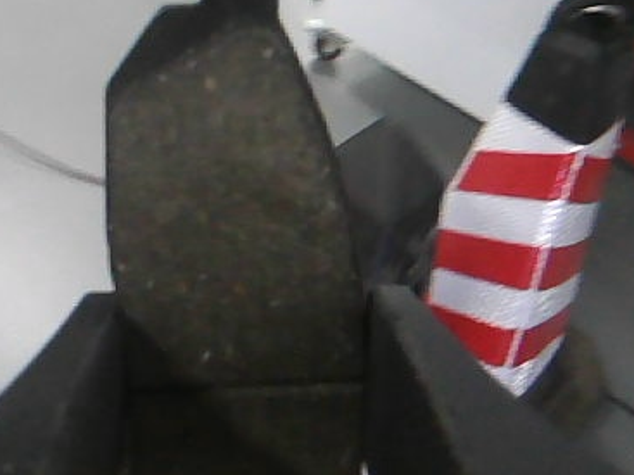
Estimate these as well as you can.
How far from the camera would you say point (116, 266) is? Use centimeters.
Depth: 12.2 centimeters.

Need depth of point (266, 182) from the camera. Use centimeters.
Its depth is about 12.5 centimeters.

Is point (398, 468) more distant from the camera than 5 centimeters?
Yes

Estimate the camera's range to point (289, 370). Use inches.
4.9 inches, roughly.

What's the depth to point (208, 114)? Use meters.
Approximately 0.127 meters.

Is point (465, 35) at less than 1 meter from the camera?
No

